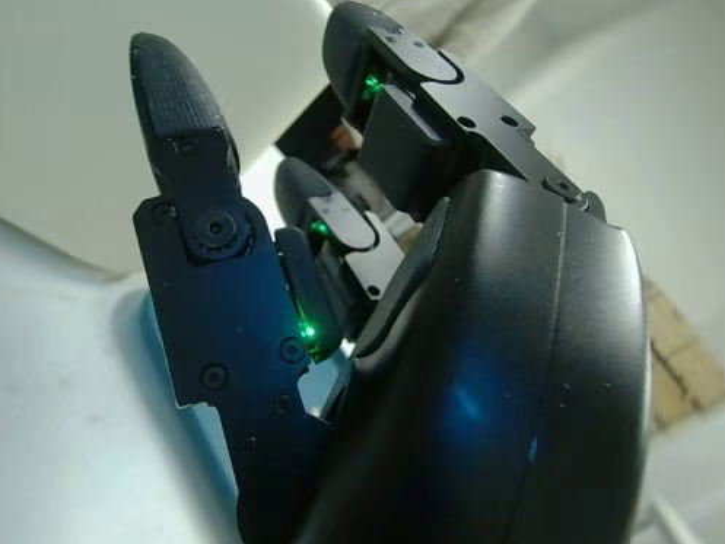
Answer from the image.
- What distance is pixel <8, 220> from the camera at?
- approximately 19.7 centimetres
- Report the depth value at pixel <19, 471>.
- approximately 15.1 centimetres
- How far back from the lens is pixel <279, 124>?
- approximately 21.2 centimetres
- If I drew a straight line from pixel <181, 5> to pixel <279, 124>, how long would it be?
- approximately 6.4 centimetres
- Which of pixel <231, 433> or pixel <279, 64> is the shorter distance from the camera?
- pixel <231, 433>
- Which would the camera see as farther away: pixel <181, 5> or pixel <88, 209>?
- pixel <88, 209>
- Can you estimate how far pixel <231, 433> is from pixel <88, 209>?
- approximately 18.4 centimetres
